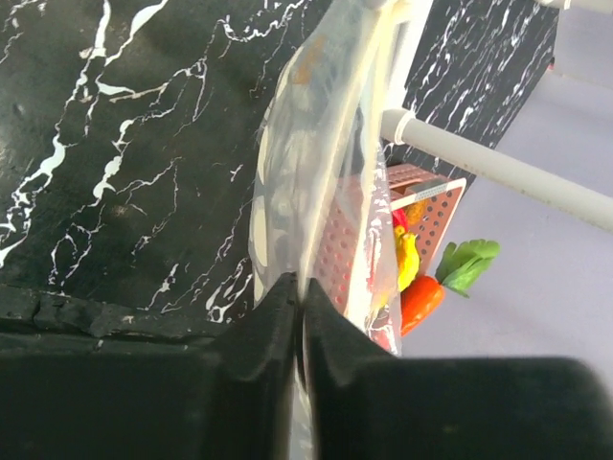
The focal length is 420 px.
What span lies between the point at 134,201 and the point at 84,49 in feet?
0.320

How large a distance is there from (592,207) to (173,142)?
309 mm

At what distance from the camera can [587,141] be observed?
83.1 cm

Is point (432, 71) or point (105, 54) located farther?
point (432, 71)

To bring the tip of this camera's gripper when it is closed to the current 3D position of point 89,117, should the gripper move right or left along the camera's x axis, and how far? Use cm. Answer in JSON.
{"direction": "left", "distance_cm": 11.6}

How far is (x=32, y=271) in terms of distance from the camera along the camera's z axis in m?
0.243

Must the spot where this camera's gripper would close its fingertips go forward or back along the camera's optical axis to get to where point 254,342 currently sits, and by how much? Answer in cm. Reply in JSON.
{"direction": "back", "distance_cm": 6.5}

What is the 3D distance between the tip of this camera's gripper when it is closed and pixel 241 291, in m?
0.278

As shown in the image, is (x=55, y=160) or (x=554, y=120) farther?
(x=554, y=120)

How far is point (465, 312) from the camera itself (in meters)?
0.836

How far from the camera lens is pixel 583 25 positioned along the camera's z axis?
744mm

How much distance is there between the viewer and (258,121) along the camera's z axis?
1.052 ft

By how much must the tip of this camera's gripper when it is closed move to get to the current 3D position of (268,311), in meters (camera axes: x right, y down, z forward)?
(-0.007, 0.002, -0.044)

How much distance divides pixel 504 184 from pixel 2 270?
364 millimetres

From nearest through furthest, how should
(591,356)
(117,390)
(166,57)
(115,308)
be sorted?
(117,390) < (166,57) < (115,308) < (591,356)

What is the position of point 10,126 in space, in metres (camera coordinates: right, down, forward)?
(-0.145, -0.050, 0.200)

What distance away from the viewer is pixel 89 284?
278mm

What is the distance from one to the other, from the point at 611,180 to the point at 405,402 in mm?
967

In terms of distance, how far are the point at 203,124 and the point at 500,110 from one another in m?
0.647

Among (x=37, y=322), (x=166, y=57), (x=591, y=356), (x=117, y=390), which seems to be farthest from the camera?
(x=591, y=356)

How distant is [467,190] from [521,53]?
297 millimetres

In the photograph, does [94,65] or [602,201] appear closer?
[94,65]

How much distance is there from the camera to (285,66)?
0.305 meters

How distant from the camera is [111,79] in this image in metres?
0.224

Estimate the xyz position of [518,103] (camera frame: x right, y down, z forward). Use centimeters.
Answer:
(42.1, -25.2, 82.0)

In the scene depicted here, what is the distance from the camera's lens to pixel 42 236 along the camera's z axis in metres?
0.238

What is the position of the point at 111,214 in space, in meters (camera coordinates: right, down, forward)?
(-0.125, -0.010, 0.265)
